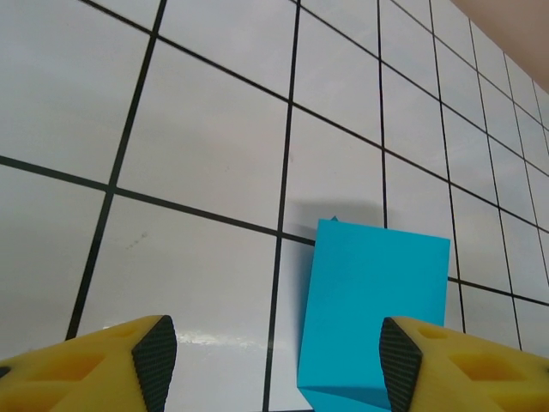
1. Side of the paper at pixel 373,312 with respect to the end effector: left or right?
Right
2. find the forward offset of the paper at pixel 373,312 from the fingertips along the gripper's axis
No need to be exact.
9 centimeters
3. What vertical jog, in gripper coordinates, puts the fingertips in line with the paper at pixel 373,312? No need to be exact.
8 centimeters down
